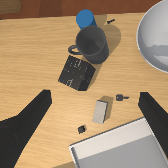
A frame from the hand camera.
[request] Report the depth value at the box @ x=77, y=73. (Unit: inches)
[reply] 12.9 inches
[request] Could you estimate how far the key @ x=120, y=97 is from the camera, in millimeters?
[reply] 368 millimeters
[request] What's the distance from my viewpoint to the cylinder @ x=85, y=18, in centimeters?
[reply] 34.0 centimeters
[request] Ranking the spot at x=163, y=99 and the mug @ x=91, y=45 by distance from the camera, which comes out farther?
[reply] The mug @ x=91, y=45
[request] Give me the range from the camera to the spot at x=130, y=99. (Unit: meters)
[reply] 0.362 meters
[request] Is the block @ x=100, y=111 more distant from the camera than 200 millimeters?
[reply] Yes
